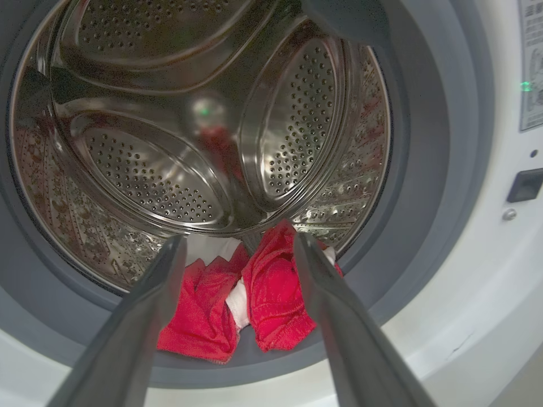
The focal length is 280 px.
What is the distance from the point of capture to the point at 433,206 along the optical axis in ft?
0.62

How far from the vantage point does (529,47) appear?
5.51 inches

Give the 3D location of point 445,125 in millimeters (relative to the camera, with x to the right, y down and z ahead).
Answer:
(93, -42, 156)

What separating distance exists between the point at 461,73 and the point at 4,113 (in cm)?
25.1

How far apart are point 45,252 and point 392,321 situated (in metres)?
0.29

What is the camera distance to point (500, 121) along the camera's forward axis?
161 mm

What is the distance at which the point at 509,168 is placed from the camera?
0.18 metres

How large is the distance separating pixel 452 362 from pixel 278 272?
17.3 centimetres

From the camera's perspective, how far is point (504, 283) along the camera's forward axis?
0.771 ft

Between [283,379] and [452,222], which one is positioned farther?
[283,379]

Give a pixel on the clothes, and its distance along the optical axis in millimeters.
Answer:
(274, 294), 275 millimeters

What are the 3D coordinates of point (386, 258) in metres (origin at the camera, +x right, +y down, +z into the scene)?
(0.091, 0.044, 0.231)

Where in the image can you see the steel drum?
(194,112)

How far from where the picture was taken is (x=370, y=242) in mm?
254

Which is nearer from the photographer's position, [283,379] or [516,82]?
[516,82]

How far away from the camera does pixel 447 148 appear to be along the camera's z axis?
0.16 m

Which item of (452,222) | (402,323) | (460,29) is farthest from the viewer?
(402,323)

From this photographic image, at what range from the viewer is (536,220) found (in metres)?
0.21

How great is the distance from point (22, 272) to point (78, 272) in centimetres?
6.1
